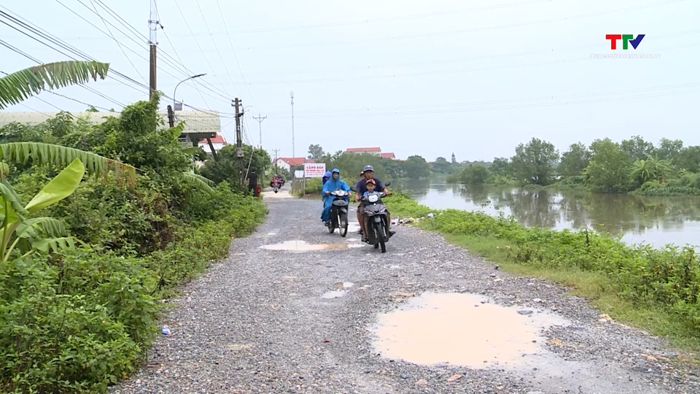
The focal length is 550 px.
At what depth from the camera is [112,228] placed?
7.09m

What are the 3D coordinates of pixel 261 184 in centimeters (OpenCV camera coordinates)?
(-718, -98, 4478)

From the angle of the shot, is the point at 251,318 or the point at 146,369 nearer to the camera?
the point at 146,369

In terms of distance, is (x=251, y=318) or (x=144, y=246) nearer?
(x=251, y=318)

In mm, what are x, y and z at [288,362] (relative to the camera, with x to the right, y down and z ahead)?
(-416, 1114, 3727)

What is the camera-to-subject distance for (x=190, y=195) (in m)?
11.5

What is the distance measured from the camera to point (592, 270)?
21.6 ft

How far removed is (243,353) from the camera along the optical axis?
3.92m

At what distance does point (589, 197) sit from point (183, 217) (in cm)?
3944

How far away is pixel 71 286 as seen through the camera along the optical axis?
4.30 metres

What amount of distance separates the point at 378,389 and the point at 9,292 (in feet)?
8.36

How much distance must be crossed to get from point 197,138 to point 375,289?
26.3 metres

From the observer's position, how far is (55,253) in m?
4.96

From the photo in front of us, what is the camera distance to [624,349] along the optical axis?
12.5 feet

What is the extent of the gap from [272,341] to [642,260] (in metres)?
4.02

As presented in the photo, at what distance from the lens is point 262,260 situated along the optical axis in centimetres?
844

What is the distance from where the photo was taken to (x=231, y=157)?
2861cm

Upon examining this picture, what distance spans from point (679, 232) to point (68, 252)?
18.0 m

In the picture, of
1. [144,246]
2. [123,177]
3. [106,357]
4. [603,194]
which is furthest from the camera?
[603,194]

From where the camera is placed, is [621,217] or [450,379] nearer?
[450,379]

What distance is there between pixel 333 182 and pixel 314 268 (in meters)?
4.28

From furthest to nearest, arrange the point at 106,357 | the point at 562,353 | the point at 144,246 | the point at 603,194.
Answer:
the point at 603,194, the point at 144,246, the point at 562,353, the point at 106,357

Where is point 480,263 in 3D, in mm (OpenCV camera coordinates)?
(1831, 923, 7730)
